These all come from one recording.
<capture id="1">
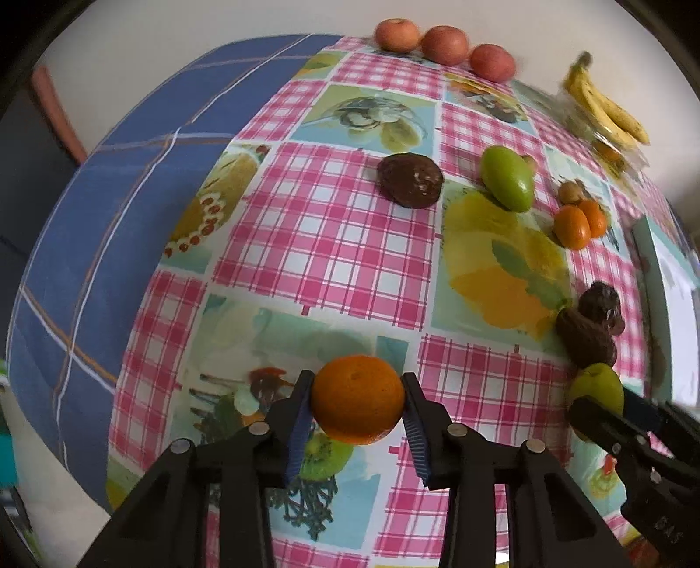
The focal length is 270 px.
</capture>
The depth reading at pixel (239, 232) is 15.0 cm.
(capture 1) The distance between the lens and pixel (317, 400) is 10.0 cm.
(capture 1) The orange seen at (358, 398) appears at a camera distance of 9.5 cm.
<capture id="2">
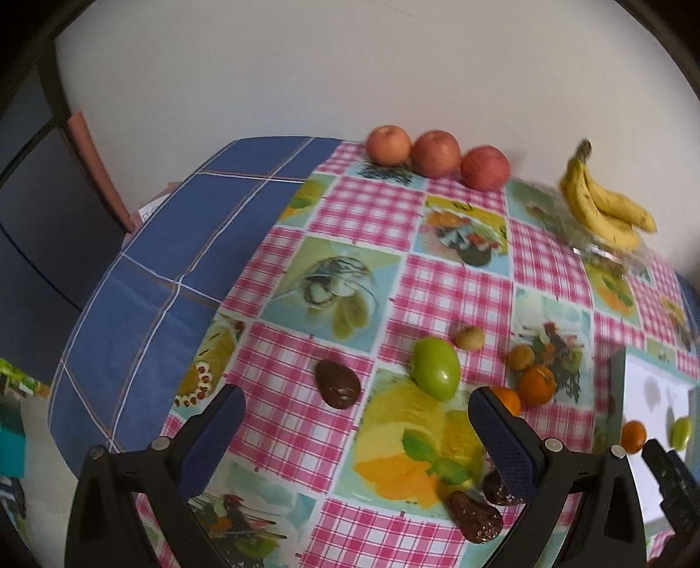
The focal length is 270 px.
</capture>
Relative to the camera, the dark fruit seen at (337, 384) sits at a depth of 19.0 cm.
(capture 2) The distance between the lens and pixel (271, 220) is 32.6 cm.
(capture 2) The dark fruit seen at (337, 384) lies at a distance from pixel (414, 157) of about 33.5 cm.
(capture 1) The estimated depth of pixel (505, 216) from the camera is 16.6 cm.
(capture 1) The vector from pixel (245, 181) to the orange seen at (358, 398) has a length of 16.0 cm.
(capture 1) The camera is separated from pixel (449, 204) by 16.5 cm.
